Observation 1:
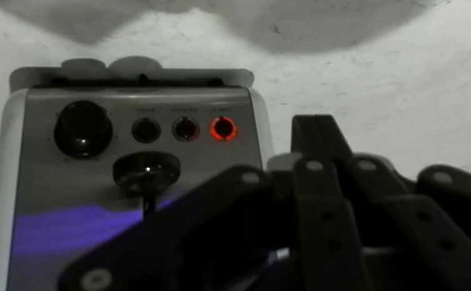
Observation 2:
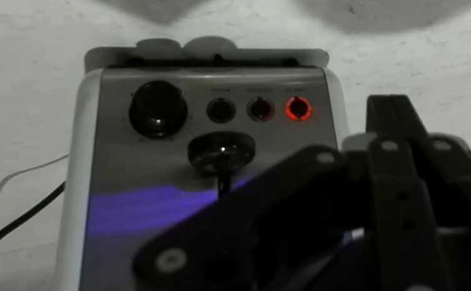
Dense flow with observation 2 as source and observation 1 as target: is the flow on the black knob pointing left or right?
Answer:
left
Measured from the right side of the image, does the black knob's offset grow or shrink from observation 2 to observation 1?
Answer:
grow
